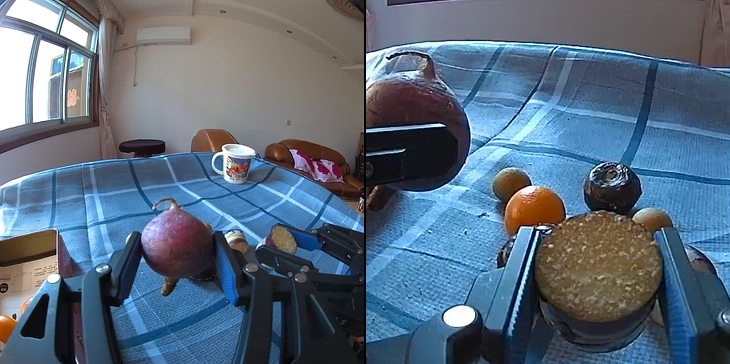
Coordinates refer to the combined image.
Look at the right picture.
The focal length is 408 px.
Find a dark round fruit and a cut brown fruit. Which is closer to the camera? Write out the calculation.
Dark round fruit: pixel (613, 186), depth ≈ 27.1 cm
Cut brown fruit: pixel (598, 266), depth ≈ 10.4 cm
Compare the depths: 10.4 < 27.1
Answer: cut brown fruit
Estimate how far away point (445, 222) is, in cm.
24.8
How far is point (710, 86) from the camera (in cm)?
45.4
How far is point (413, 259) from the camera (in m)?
0.211
